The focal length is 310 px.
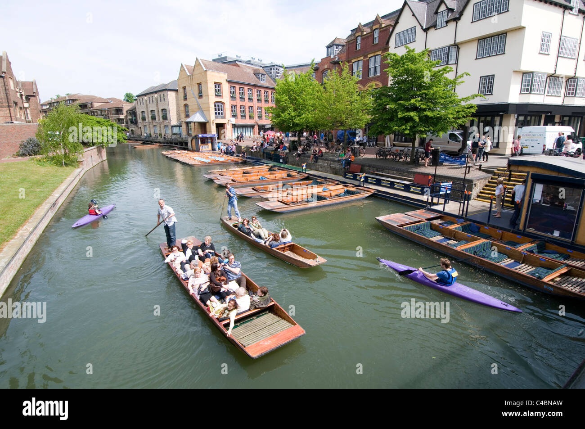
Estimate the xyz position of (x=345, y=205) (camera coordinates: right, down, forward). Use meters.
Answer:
(3.46, -0.59, 20.48)

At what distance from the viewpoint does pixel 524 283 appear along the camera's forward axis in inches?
407

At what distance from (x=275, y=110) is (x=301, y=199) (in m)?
19.3

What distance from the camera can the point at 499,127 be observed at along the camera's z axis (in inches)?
1041

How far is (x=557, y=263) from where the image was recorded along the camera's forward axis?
10.5m

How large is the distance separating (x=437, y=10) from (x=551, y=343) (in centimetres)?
3132

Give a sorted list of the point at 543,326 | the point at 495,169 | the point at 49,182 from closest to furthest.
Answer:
the point at 543,326 → the point at 495,169 → the point at 49,182

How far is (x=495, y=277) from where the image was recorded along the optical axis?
1105cm

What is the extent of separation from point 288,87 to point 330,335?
32229 mm

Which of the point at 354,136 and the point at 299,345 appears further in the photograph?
the point at 354,136

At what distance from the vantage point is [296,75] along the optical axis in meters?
36.5

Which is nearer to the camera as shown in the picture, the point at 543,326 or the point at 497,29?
the point at 543,326

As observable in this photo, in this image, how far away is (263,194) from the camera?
22078 millimetres

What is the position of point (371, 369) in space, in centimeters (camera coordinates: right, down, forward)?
(181, 357, 721)

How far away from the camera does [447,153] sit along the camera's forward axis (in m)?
26.1

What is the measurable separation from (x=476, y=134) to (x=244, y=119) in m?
43.6

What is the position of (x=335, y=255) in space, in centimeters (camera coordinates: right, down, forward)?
(180, 174, 1313)

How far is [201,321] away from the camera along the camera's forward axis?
900cm

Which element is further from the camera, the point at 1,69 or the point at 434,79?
the point at 1,69

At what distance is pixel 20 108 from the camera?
164 feet

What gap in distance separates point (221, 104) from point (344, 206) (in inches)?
1675
